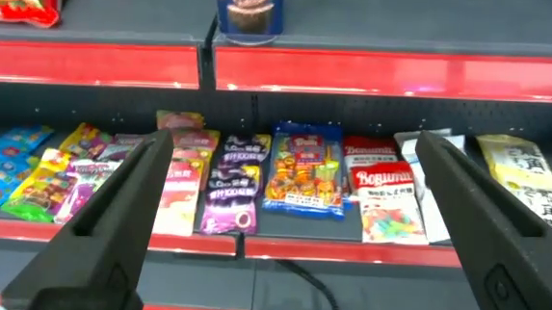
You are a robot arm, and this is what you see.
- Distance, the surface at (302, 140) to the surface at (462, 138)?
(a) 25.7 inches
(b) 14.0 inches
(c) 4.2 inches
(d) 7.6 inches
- (b)
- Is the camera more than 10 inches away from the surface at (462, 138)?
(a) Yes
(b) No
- (a)
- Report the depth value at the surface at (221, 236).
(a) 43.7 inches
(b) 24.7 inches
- (b)
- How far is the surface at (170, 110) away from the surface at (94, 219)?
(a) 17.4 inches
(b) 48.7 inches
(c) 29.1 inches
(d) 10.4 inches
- (c)
